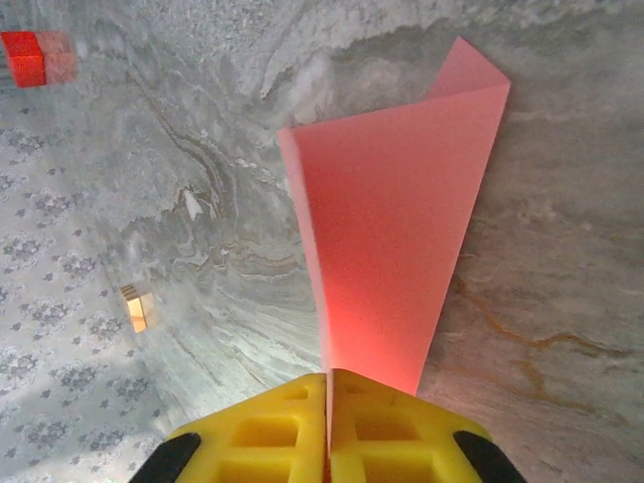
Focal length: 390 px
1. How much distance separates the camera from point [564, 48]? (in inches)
2.6
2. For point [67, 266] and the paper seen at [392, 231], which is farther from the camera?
point [67, 266]
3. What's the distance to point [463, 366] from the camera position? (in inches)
4.3
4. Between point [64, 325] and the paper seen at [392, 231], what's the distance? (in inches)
27.5
